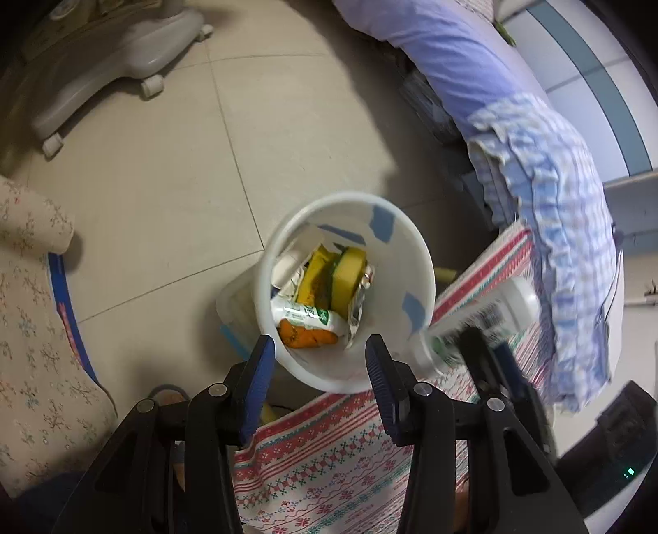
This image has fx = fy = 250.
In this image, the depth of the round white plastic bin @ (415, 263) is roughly 255 millimeters.
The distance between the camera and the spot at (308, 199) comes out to 523 millimeters.
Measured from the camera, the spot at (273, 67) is 512 millimeters away.
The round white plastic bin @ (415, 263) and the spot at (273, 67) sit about 665 millimeters from each other.
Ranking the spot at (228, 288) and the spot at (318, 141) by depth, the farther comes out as the spot at (318, 141).
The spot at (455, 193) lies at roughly 714 millimeters from the camera.
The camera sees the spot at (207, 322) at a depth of 434 millimeters.
